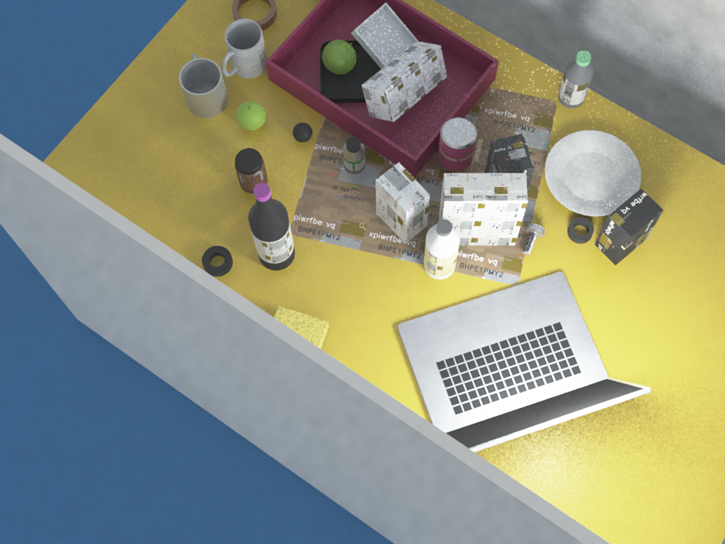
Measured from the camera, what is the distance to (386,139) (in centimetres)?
225.4

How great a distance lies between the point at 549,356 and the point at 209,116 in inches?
35.13

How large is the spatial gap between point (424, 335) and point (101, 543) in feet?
3.629

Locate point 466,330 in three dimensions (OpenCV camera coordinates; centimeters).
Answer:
(20.8, 11.7, 216.6)

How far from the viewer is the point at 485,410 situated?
6.908ft

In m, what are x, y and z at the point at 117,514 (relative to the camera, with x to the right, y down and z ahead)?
(-0.619, 0.614, 2.747)

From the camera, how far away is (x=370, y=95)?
7.390 ft

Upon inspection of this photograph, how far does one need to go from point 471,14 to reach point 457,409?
113.5 cm

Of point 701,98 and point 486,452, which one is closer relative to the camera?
point 486,452

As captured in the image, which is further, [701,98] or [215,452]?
[215,452]

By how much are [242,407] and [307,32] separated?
0.840 m

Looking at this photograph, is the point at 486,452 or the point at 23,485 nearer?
the point at 486,452

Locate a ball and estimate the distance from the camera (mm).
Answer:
[302,132], 2303 mm

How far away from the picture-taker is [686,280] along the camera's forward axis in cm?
220.9

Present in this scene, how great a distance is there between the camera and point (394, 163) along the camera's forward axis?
2.314 metres

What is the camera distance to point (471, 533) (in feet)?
6.262

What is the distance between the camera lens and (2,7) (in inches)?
130.39

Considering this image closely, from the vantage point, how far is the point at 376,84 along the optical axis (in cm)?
224.0
